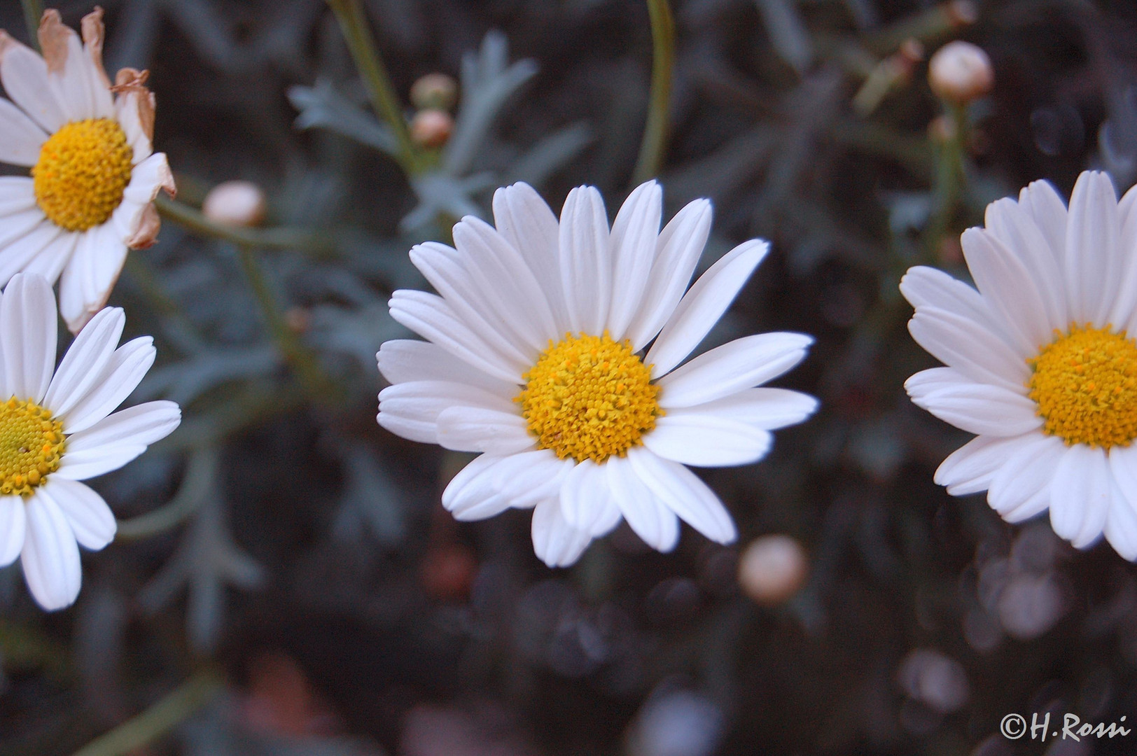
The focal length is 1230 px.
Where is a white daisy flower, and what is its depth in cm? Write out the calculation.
Location: (587, 369)
Edge pixels: (393, 311), (801, 420)
Apparent span = √((801 - 393)² + (420 - 311)²) = 422 px
True span ≈ 4.2 cm
Distance from the camera = focal length · true span / apparent span = 1230 · 4.2 / 422 = 12.2 cm
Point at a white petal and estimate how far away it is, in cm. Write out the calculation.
Location: (633, 253)
Edge pixels: (617, 340), (648, 181)
Apparent span = √((648 - 617)² + (340 - 181)²) = 162 px
True span ≈ 1.6 cm
Distance from the camera = focal length · true span / apparent span = 1230 · 1.6 / 162 = 12.1 cm
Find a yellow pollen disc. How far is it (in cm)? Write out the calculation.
Location: (589, 398)
Edge pixels: (514, 398), (655, 398)
Apparent span = 655 - 514 = 141 px
True span ≈ 1.4 cm
Distance from the camera = focal length · true span / apparent span = 1230 · 1.4 / 141 = 12.2 cm
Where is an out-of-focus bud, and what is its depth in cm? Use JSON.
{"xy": [772, 568], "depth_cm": 15.6}
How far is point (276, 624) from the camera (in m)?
0.202
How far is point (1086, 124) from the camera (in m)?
0.181
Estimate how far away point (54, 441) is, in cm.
12.6
